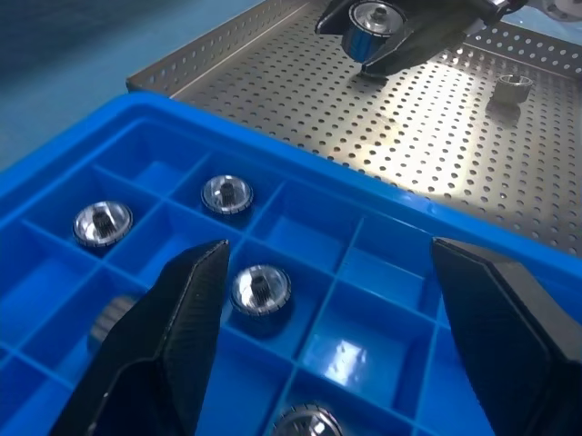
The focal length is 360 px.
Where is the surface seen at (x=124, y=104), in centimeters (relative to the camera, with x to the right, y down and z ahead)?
(-11.2, -7.7, 23.4)

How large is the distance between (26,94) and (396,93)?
37.5cm

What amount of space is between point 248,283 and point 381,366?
85 mm

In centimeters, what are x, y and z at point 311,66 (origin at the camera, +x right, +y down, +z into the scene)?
(2.2, -18.1, 41.5)

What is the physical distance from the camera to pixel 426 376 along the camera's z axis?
169 millimetres

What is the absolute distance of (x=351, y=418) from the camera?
0.167 meters

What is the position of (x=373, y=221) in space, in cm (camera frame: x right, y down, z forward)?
(5.0, 0.0, 22.1)

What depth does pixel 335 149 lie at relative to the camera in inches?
12.98

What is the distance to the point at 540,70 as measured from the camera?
49.0 centimetres

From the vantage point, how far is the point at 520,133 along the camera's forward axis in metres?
0.381

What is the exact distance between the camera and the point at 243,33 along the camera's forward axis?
0.417m

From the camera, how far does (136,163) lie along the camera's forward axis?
0.816 feet

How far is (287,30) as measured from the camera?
0.471m

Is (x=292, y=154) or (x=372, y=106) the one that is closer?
(x=292, y=154)

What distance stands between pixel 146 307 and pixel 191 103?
0.318m

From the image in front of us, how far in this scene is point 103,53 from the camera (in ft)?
1.253

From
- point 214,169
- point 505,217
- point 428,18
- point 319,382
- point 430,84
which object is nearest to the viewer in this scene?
point 319,382

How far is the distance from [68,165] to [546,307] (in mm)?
235

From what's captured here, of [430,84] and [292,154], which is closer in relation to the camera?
[292,154]

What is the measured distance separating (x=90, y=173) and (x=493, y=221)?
30.4 cm

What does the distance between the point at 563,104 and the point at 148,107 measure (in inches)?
18.98

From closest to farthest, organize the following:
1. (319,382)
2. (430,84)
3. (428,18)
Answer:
(319,382) < (428,18) < (430,84)

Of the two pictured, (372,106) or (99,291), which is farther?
(372,106)
